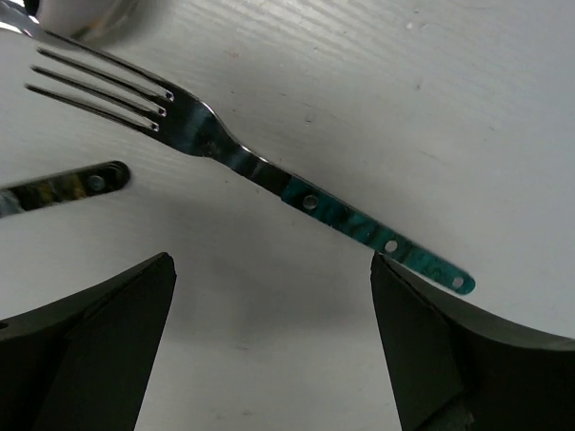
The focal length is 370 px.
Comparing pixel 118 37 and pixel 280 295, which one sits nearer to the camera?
pixel 118 37

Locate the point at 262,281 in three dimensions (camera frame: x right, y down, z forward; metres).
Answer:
(-0.013, 0.033, 0.188)

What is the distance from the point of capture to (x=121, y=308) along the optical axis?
0.330 feet

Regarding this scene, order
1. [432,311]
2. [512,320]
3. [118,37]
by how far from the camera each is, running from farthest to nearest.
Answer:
[512,320] > [118,37] > [432,311]

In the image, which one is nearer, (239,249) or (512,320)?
(239,249)

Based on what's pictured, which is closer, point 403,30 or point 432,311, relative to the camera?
point 432,311

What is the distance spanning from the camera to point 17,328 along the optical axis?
2.84 inches

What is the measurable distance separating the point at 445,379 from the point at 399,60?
122 mm

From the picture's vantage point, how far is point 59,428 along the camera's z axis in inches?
3.03

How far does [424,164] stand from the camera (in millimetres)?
170

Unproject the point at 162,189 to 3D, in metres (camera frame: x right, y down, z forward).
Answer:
(-0.055, -0.011, 0.164)

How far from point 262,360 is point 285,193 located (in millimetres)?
105

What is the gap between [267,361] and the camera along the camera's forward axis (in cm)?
21.1

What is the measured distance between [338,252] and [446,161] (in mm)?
66

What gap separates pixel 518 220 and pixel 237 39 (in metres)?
0.160

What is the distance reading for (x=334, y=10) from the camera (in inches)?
5.56

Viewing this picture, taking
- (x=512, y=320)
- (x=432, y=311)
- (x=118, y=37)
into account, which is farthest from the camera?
(x=512, y=320)

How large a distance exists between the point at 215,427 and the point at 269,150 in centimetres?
17.9

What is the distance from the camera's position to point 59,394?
74mm

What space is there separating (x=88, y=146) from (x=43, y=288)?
0.255 ft

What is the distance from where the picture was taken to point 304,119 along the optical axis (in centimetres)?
15.7

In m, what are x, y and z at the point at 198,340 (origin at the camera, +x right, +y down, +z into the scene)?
(-0.048, 0.067, 0.200)

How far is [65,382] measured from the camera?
0.248 feet
